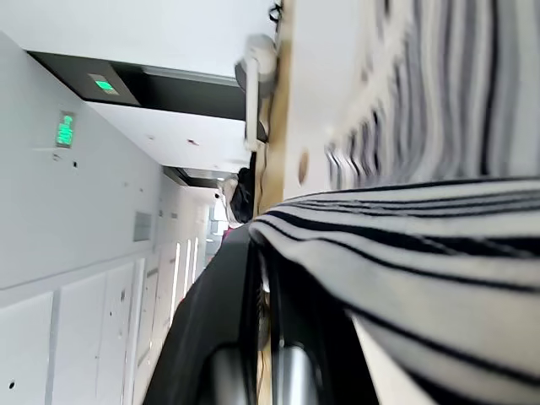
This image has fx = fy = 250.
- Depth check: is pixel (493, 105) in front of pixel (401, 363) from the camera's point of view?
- No
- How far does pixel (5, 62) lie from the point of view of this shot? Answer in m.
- 1.651 m
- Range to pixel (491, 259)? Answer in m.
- 0.066 m
